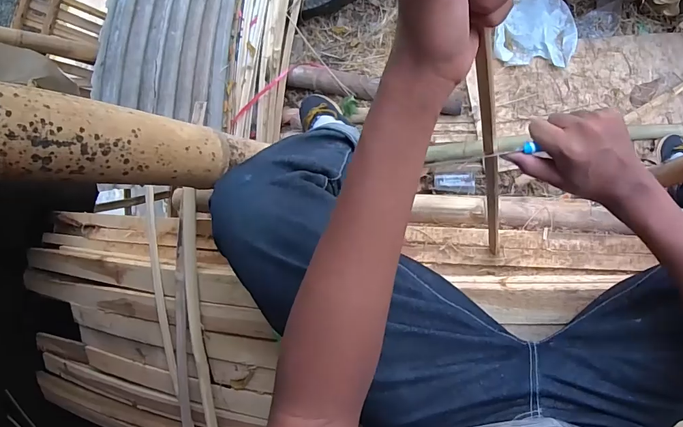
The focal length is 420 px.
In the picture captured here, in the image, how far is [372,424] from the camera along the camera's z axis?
0.44m

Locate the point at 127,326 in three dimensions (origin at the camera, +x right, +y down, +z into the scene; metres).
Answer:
(-0.458, 0.223, 0.773)

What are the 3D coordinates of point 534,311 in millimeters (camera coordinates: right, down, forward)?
(246, 128, 489)

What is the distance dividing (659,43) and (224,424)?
5.516ft

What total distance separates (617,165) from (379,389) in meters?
0.33

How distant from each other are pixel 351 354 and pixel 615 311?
0.30 metres

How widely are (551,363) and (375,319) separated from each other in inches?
9.69

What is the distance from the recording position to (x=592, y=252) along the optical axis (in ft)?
1.80

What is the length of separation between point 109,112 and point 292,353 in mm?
287

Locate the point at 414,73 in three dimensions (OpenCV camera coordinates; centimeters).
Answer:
(3.8, -7.8, 22.2)

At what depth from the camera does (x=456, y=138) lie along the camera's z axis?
126.4cm

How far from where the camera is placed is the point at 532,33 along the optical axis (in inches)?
46.08

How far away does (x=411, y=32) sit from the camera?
0.21m

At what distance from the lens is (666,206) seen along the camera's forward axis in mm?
288

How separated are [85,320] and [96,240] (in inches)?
7.35

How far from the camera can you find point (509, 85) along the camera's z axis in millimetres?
1227

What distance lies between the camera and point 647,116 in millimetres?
1079

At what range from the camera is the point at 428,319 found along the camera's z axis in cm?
41.9
